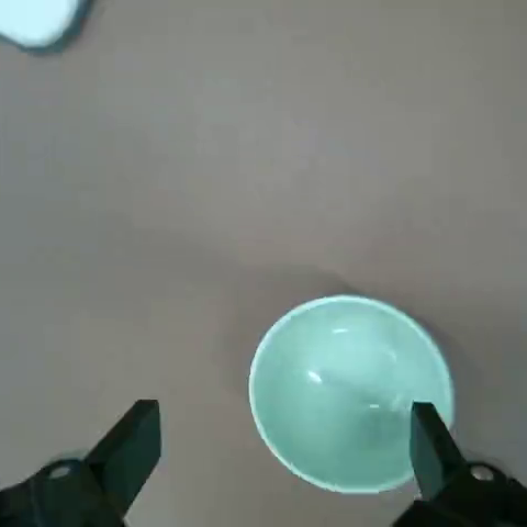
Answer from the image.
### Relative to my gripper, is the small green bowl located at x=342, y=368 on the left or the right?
Right, no doubt.

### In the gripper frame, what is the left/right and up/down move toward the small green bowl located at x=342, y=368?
It's 29 millimetres to the right and 40 millimetres down in the gripper's frame.

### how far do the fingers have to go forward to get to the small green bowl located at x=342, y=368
Something like 148 millimetres.

